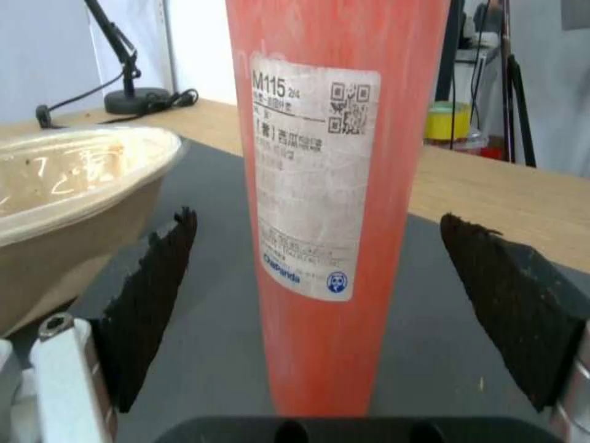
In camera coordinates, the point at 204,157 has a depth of 0.400 m.
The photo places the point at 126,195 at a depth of 0.189 m.
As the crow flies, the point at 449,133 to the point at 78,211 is 0.773 m.
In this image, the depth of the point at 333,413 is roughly 0.136 m.
